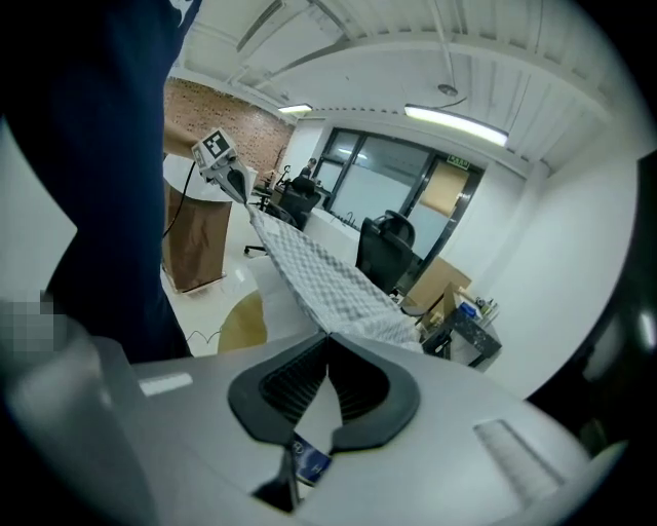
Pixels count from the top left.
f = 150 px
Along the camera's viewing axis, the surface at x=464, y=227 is 179.1 cm out.
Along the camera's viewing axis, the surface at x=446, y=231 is 219.9 cm out.
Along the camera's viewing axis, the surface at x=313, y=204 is 195.2 cm out.
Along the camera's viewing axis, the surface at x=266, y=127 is 325.0 cm out.
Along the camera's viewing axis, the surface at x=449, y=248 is 195.7 cm out.
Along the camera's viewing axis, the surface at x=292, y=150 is 381.7 cm out.
